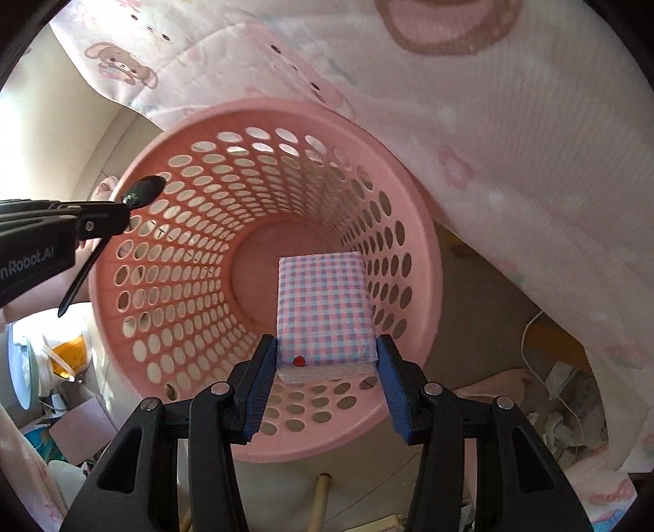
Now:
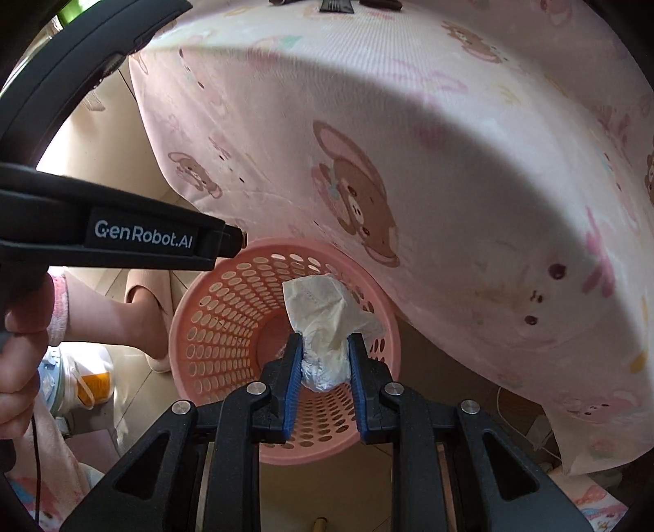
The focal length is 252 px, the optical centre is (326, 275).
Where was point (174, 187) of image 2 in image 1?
[103, 93]
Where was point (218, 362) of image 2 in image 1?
[171, 306]
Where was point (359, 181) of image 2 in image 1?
out of view
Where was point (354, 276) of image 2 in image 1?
[356, 149]
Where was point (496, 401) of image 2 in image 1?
[521, 338]
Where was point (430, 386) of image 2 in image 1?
[451, 317]
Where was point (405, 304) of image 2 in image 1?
[461, 191]
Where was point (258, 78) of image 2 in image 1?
out of view
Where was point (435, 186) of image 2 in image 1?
out of view
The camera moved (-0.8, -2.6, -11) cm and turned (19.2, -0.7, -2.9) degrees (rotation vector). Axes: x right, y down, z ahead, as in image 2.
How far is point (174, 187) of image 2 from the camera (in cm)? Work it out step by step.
In image 1: (103, 93)
Lens distortion: too large to triangulate
Depth by eye ≈ 30.3 cm
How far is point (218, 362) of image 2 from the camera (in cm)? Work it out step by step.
In image 1: (171, 306)
Lens distortion: too large to triangulate
Depth by eye ≈ 30.9 cm
